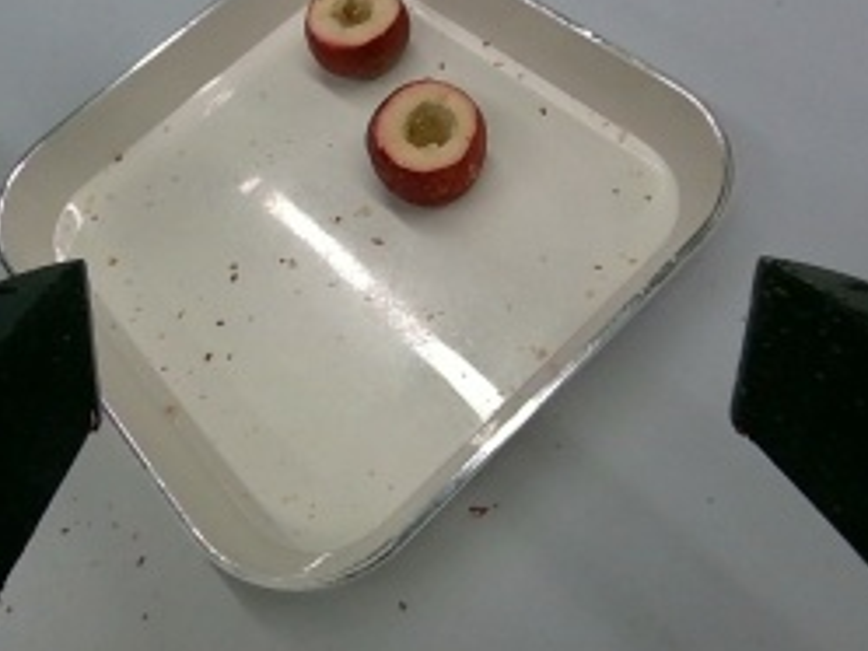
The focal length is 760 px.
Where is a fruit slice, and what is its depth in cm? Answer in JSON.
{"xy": [425, 127], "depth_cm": 19.7}
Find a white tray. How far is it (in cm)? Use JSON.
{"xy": [344, 330], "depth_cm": 18.6}
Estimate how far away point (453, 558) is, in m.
0.160
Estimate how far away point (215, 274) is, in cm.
20.2
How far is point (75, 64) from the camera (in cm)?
26.0
